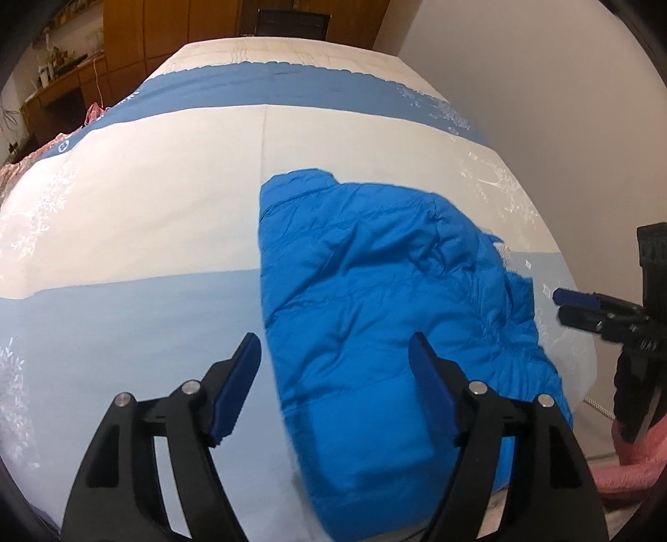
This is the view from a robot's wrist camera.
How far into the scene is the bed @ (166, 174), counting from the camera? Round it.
approximately 11 inches

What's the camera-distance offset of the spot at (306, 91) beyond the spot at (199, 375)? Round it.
approximately 11 inches

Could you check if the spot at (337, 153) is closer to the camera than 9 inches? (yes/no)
no

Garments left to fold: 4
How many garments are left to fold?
There are 4 garments left to fold.

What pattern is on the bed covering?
It has broad cream and blue bands with pale, plant-like designs near the sides.

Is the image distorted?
Yes, it has a wide-angle look, with straight edges appearing curved.

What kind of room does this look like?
It looks like a bedroom, with wooden furniture at the far end.

